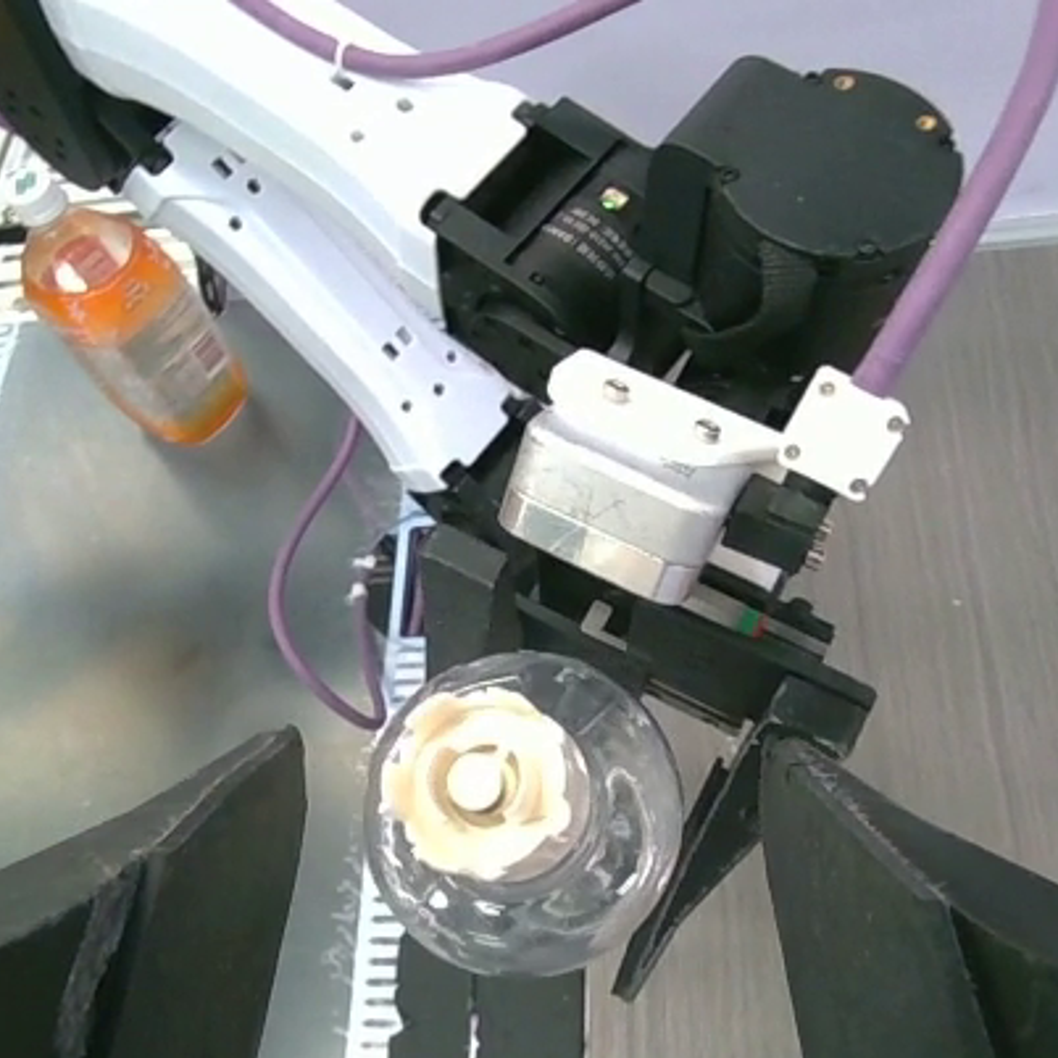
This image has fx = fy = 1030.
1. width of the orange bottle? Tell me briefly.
Around 8.1cm, I'd say.
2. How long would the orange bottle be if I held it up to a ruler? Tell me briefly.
It comes to about 19.9cm.
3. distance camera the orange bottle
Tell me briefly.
About 61.5cm from the camera.
